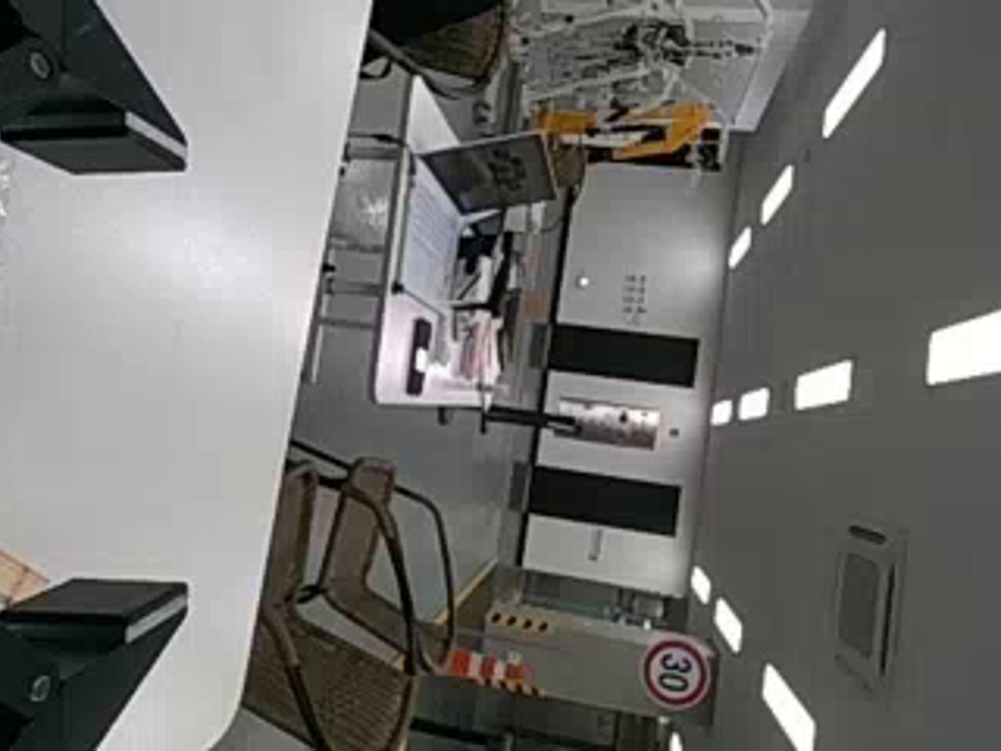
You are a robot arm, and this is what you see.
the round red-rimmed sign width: 1.4 ft
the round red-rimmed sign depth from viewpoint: 14.7 ft
